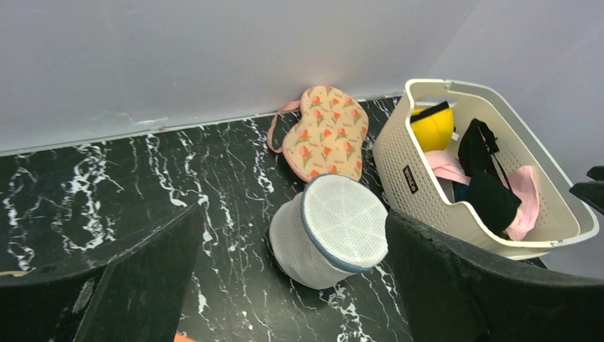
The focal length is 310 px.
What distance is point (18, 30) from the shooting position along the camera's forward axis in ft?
1.391

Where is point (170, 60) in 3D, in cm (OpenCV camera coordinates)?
(-22.8, -20.6, 55.4)

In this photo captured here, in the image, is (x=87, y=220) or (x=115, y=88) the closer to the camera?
(x=87, y=220)

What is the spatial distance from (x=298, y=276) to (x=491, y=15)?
2.489ft

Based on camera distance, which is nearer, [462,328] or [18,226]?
[462,328]

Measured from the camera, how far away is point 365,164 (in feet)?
2.398

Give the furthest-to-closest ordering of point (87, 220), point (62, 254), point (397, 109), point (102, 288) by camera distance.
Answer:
point (397, 109)
point (87, 220)
point (62, 254)
point (102, 288)

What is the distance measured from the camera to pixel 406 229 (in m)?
0.117

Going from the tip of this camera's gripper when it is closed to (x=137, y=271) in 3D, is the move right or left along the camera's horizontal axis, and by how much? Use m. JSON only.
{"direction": "left", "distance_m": 0.044}

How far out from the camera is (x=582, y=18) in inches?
23.34

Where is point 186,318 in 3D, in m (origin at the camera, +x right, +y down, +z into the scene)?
(-0.166, 0.217, 0.459)

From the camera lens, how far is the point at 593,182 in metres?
0.297

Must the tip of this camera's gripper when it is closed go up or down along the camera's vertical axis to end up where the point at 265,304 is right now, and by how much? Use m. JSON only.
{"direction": "down", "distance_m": 0.193}

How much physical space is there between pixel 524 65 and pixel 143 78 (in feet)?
2.664

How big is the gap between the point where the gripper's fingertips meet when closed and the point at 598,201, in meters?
0.325

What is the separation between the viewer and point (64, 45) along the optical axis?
1.516ft

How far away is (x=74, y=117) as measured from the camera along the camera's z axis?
0.559m

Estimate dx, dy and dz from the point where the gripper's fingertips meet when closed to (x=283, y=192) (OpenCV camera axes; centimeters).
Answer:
(-2.5, 1.8, 48.1)

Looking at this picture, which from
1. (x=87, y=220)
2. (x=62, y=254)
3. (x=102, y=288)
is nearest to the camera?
(x=102, y=288)

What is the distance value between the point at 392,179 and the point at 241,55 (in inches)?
15.87

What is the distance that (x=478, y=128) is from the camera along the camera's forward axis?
23.80 inches

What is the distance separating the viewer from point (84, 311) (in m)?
0.067

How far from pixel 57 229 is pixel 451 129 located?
80.0 centimetres

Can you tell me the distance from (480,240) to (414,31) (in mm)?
544

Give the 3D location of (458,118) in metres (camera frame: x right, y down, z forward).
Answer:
(0.392, -0.134, 0.741)

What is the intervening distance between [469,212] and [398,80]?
0.550m

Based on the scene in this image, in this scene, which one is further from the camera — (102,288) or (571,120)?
(571,120)
